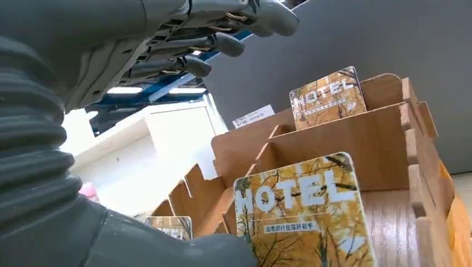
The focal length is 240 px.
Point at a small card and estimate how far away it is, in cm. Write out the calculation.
Location: (327, 100)
Edge pixels: (291, 107), (360, 88)
Size in pixels = √((360 - 291)² + (107 - 88)²) = 72 px
Actual size ≈ 4.7 cm
Distance from the camera = focal length · actual size / size in pixels = 240 · 4.7 / 72 = 15.7 cm
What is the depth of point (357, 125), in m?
0.14
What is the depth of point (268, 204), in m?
0.09
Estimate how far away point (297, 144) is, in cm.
16.1
